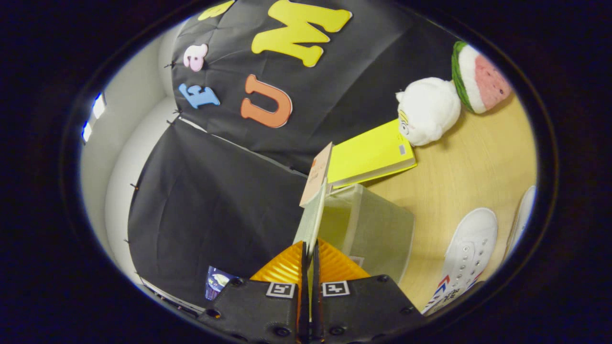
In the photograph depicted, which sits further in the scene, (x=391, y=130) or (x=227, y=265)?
(x=227, y=265)

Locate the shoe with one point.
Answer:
[466,258]

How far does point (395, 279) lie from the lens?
174mm

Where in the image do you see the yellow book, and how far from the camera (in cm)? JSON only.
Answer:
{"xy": [370, 155], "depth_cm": 39.0}

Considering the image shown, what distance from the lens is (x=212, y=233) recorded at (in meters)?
0.807

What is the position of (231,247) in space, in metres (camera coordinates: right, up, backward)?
(-0.527, -0.547, -0.825)

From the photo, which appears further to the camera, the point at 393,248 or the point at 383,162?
the point at 383,162

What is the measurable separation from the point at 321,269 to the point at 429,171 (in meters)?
0.324

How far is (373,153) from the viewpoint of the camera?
1.267 feet

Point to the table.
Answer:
(469, 177)

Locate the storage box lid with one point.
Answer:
(311,217)

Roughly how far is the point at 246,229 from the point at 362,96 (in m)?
1.044

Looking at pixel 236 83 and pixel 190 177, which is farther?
pixel 190 177

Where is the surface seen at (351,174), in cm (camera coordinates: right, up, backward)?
(11.1, 0.6, -40.7)

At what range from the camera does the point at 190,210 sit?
0.793 m

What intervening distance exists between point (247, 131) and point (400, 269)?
1.018 meters

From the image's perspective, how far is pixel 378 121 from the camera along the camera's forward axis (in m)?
0.548

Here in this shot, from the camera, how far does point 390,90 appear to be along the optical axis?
40.2cm

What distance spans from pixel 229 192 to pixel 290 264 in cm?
97.6

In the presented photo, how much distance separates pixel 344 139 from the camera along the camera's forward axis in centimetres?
70.9

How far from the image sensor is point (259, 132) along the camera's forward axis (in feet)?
2.787
